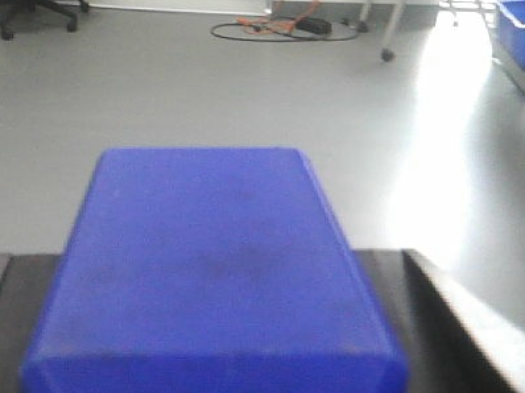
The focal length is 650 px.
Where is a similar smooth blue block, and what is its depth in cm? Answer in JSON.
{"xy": [211, 325], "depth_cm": 7.5}
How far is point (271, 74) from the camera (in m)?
2.774
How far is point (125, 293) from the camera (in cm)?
8.1
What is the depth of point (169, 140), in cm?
227.8
